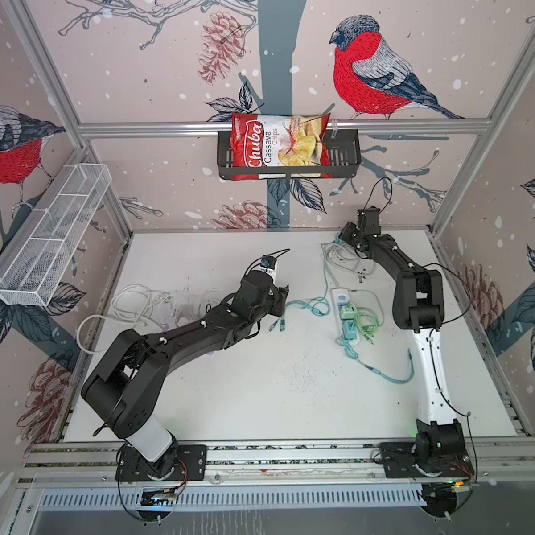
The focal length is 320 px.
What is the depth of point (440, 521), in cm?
67.4
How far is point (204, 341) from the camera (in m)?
0.577
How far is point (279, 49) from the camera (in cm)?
85.0
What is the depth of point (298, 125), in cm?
88.1
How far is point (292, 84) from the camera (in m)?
0.907
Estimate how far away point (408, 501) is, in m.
0.700
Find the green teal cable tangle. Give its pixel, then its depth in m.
(321, 302), 1.036 m
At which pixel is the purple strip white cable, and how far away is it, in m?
(148, 307), 1.018 m
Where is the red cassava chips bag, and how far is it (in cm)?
(257, 140), 90.5 cm
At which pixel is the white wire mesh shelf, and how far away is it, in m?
(55, 231), 0.814 m
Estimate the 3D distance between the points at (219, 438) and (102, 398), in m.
0.435
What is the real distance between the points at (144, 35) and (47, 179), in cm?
45.0
